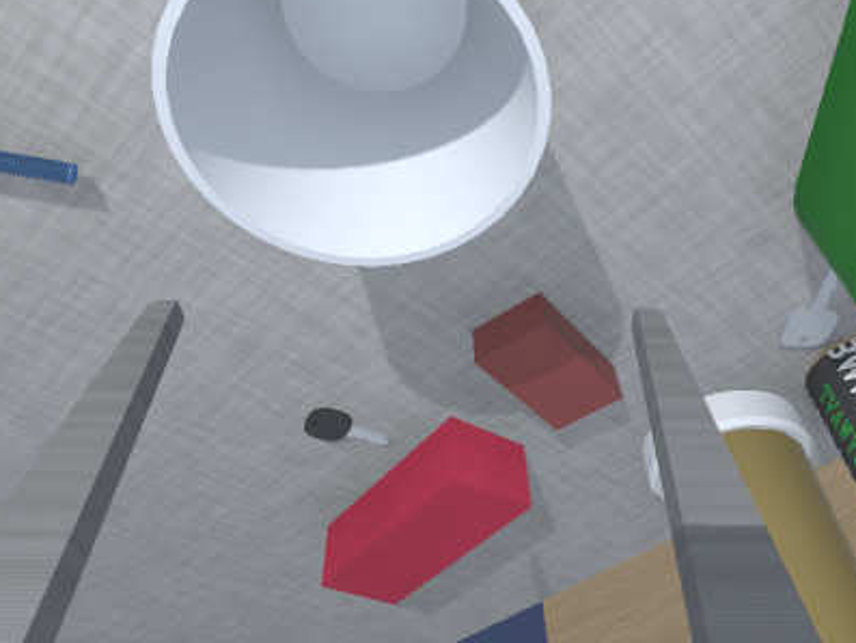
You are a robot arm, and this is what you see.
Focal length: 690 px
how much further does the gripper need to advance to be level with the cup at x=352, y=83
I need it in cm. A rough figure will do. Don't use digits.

Fourteen centimetres

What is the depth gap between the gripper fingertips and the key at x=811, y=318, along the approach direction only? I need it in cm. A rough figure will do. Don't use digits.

Fourteen centimetres

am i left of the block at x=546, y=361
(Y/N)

Y

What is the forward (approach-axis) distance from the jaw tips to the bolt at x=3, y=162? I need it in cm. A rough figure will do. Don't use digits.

Twelve centimetres

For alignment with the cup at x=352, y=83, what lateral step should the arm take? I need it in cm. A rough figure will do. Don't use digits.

Left: three centimetres

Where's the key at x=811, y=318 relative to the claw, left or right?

Right

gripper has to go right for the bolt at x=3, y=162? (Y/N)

N

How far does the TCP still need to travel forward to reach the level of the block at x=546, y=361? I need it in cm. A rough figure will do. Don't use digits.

Twelve centimetres

